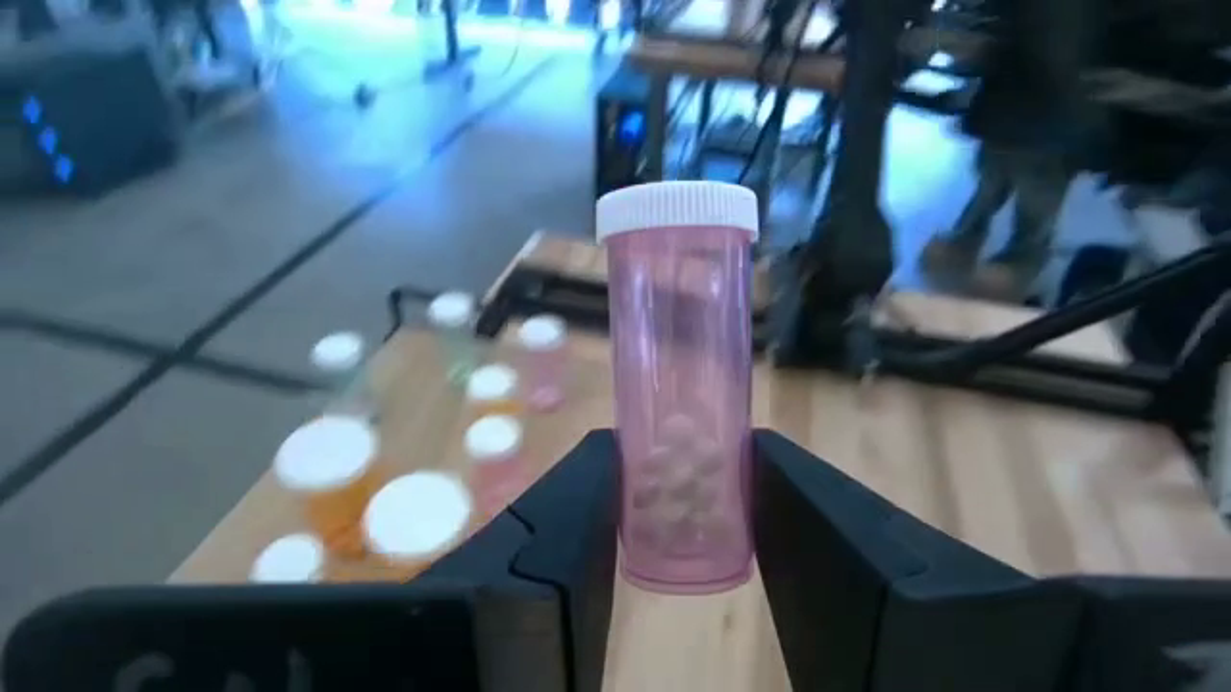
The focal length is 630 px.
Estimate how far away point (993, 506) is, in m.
0.56
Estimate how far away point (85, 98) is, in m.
2.67
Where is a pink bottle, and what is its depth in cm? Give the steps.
Position in the image: (678, 227)
Edges: (677, 181), (677, 593)
Size in pixels = 593 - 181 = 412 px
True size ~ 6.2 cm
Distance = focal length * true size / size in pixels = 630 * 6.2 / 412 = 9.5 cm
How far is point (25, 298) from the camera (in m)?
2.21
